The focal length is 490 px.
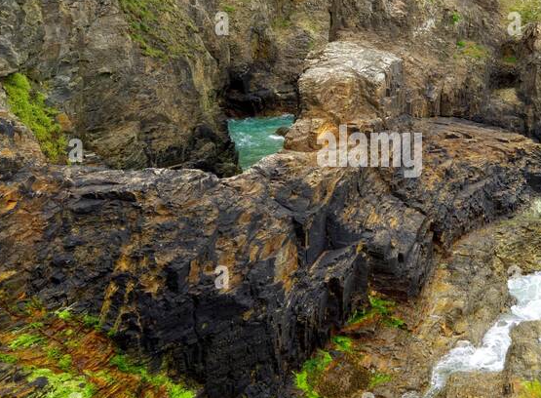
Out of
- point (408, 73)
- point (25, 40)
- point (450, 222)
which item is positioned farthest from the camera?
point (408, 73)

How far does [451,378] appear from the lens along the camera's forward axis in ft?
42.7

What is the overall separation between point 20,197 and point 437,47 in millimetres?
21472

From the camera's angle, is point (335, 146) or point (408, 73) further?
point (408, 73)

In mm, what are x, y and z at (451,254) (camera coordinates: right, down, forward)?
(7481, 2245, 18612)

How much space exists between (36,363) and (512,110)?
87.4ft

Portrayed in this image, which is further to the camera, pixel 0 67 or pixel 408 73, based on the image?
pixel 408 73

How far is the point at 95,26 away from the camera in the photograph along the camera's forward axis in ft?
63.6

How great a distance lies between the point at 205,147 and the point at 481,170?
44.3 ft

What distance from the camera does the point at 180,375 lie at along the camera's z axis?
1256 centimetres

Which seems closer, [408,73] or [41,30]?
[41,30]

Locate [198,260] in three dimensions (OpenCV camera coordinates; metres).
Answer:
(-1.55, 1.50, 12.43)

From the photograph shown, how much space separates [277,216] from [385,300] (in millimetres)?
5319

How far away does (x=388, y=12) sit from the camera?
2392 centimetres

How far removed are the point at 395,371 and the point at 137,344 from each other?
7.33m

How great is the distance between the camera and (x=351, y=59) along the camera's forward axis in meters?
19.8

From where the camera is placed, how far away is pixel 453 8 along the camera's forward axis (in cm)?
2654

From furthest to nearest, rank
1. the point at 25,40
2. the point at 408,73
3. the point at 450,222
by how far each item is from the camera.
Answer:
the point at 408,73 > the point at 450,222 > the point at 25,40

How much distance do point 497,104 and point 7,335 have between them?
86.0 feet

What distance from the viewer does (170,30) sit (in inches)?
920

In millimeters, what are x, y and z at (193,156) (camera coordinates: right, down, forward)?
(-3316, -2050, 24681)

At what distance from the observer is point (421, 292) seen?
659 inches

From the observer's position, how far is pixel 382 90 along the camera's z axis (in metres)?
18.3
